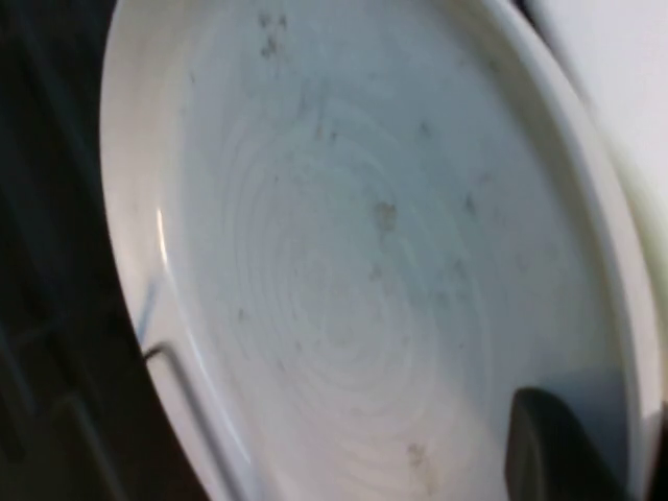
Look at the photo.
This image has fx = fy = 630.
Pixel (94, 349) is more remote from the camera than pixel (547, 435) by 0.187 metres.
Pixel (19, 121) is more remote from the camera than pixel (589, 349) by 0.179 metres.
